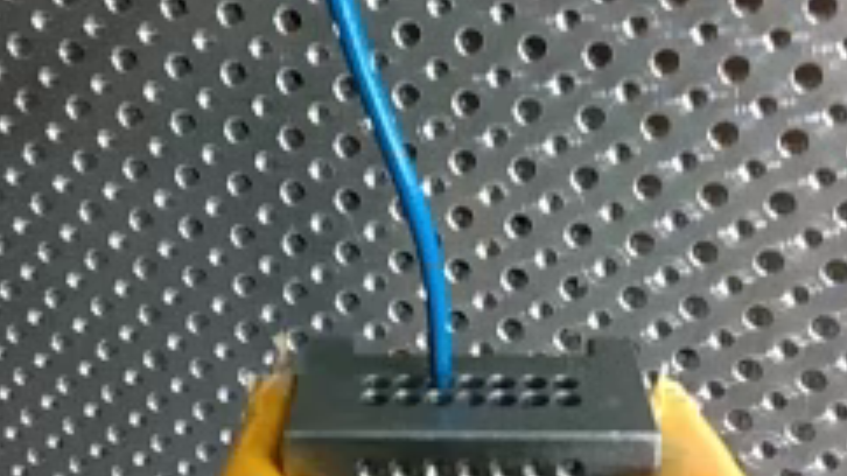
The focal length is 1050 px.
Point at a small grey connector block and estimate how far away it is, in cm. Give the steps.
Position in the image: (509, 449)
Edges: (288, 432), (656, 432)
Apparent span = 656 - 288 = 368 px
True span ≈ 3.9 cm
Depth = focal length · true span / apparent span = 1050 · 3.9 / 368 = 11.1 cm
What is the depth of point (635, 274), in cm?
34.4
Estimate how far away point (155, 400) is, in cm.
42.3
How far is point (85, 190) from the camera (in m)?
0.386
